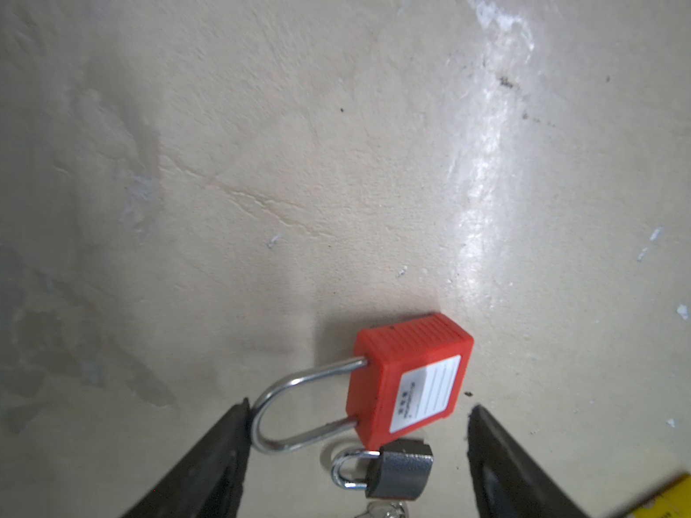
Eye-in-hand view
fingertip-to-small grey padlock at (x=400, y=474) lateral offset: 22 millimeters to the right
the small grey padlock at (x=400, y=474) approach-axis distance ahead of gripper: 26 millimeters
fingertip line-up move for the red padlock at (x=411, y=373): 20 millimeters to the right and 0 millimeters up
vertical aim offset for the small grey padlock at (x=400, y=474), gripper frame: 73 millimeters down
